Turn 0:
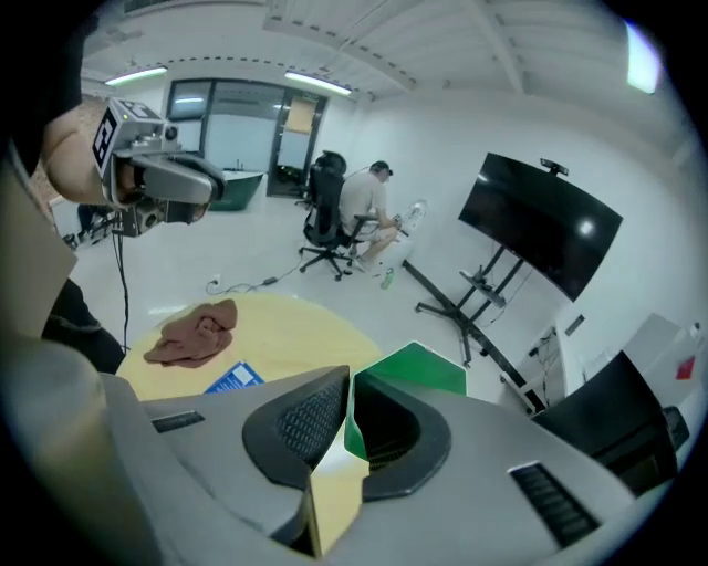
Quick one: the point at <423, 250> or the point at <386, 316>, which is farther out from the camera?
My answer is the point at <423, 250>.
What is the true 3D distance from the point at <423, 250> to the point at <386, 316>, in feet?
6.6 ft or so.
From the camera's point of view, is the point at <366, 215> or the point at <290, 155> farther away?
My answer is the point at <290, 155>.
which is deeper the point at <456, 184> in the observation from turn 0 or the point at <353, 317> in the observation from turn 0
The point at <456, 184> in the observation from turn 0 is the farther one.
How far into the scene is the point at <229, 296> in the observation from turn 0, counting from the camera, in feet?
About 1.8 ft from the camera.
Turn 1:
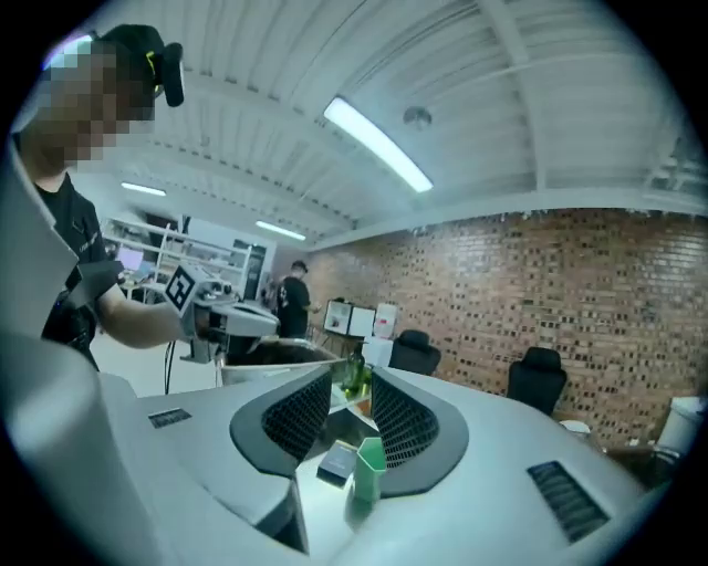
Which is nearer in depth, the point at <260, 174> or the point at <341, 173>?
The point at <341, 173> is in front.
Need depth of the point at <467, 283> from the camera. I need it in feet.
It's 6.8 ft away.
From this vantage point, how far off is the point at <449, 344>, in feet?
Its depth is about 6.8 ft.
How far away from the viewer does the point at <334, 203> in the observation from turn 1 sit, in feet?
That's 14.6 ft.
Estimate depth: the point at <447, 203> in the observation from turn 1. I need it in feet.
8.6 ft, roughly.
